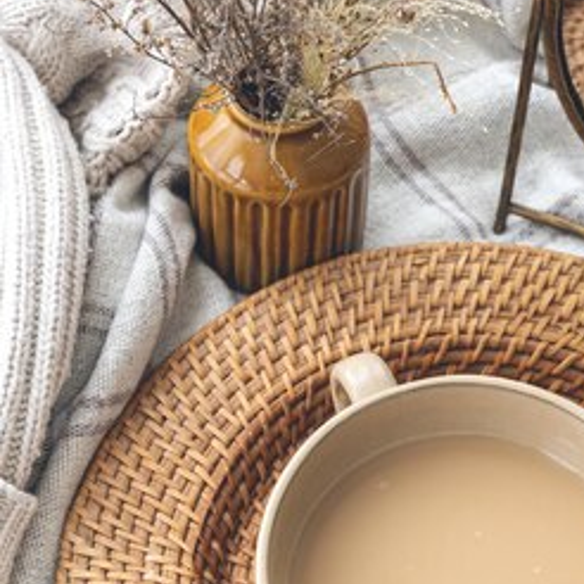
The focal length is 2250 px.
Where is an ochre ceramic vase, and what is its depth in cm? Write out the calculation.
Pixel: (276, 191)
Edges: (191, 202), (366, 176)
Size in the image = √((366 − 191)² + (202 − 176)²) = 177 px
True size ≈ 6.3 cm
Distance = focal length × true size ÷ size in the image = 2250 × 6.3 ÷ 177 = 80.1 cm
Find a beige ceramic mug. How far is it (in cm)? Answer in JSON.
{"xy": [516, 423], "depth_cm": 73.3}
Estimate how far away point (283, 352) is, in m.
0.79
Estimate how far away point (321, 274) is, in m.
0.81
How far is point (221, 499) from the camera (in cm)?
76.1
